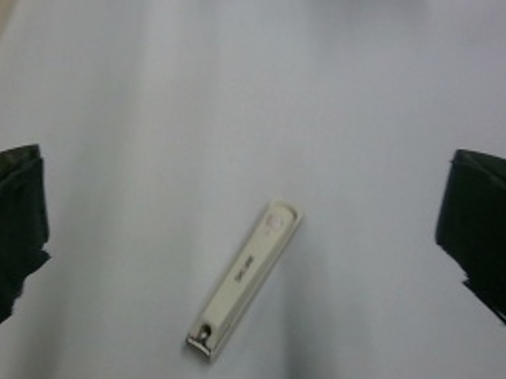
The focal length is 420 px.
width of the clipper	0.016 m.
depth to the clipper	0.158 m.
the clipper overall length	0.067 m.
